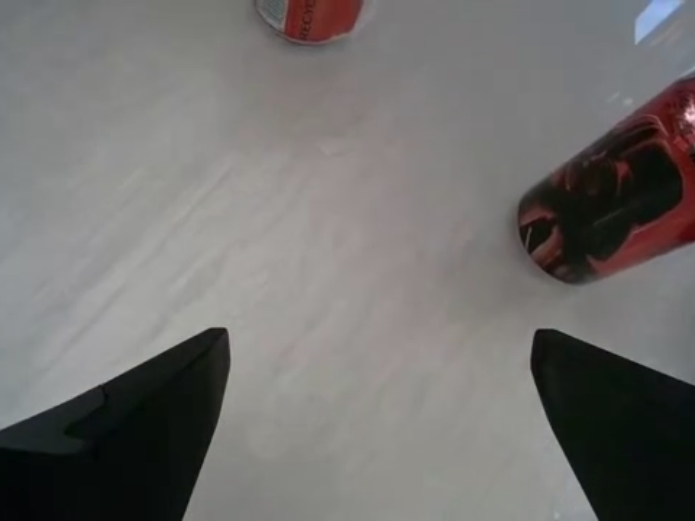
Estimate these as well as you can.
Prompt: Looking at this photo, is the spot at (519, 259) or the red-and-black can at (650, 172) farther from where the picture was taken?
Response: The spot at (519, 259) is farther.

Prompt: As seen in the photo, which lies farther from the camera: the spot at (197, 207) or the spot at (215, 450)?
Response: The spot at (197, 207), I'd say.

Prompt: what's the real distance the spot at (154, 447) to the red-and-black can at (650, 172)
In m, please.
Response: Straight line: 0.210 m.

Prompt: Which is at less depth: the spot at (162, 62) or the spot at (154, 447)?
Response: The spot at (154, 447) sits closer.

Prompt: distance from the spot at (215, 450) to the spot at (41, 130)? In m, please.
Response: About 0.171 m.

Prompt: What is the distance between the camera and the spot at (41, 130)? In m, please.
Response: The camera is 0.220 m from the spot at (41, 130).

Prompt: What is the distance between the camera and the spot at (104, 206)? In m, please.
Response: Close to 0.217 m.

